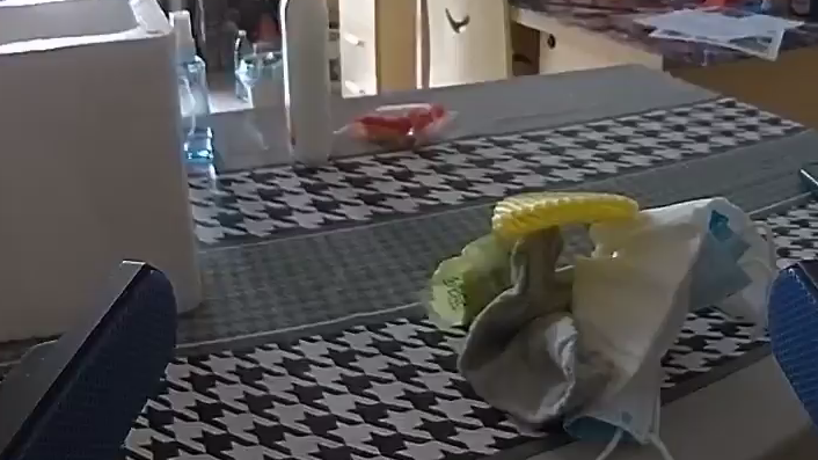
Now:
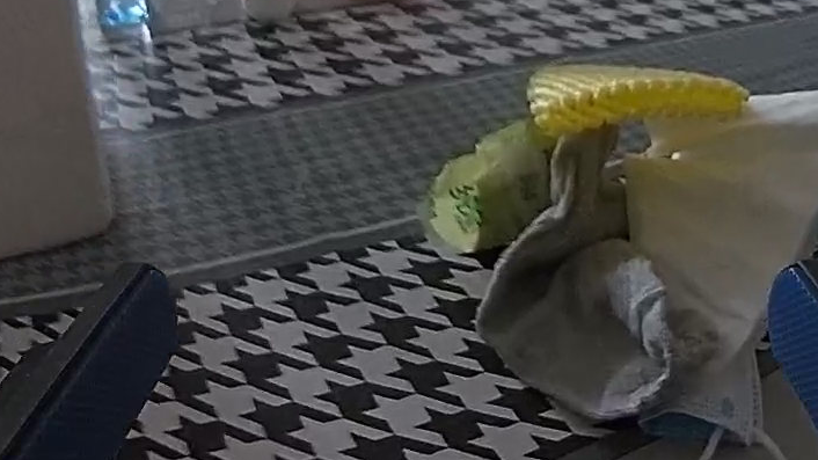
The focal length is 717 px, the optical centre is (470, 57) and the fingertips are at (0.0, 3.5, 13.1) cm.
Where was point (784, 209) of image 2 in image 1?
[663, 283]
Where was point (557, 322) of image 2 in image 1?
[517, 366]
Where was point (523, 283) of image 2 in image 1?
[491, 340]
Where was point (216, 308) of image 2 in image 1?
[277, 359]
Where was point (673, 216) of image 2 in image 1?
[597, 293]
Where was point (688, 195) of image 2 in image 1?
[606, 279]
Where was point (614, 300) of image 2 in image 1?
[548, 346]
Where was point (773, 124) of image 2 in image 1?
[661, 226]
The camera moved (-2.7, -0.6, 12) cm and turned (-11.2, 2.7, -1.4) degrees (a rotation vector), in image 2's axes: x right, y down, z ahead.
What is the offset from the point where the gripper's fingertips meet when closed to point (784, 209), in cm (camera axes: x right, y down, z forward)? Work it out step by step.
Match in image 1: (663, 283)
Lens distortion: too large to triangulate
Depth by eye ≈ 20.5 cm
Right of the camera ≈ 9.8 cm
Down from the camera ≈ 4.7 cm
From the fingertips = (right, down, depth) − fingertips = (9.8, 4.7, 20.5) − (0.0, 3.5, 13.1) = (9.8, 1.2, 7.4) cm
Between the fingers? no
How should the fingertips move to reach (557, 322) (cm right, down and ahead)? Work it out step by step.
Match in image 1: (517, 366)
Lens distortion: too large to triangulate
Depth by eye ≈ 22.8 cm
Right of the camera ≈ 2.9 cm
Down from the camera ≈ 8.9 cm
From the fingertips = (right, down, depth) − fingertips = (2.9, 8.9, 22.8) − (0.0, 3.5, 13.1) = (2.9, 5.4, 9.7) cm
Between the fingers? no
